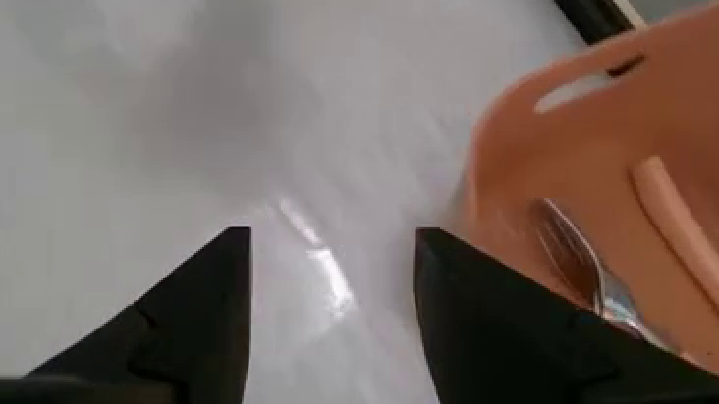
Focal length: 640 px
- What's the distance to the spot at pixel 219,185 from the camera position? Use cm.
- 35.6 centimetres.
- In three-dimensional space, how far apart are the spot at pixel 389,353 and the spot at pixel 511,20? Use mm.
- 229 millimetres.
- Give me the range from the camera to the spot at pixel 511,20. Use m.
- 0.422 metres.
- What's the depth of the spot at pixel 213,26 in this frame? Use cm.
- 38.4 centimetres.
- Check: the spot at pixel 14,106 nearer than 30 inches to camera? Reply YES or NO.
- YES.
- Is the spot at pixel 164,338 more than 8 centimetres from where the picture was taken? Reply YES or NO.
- NO.
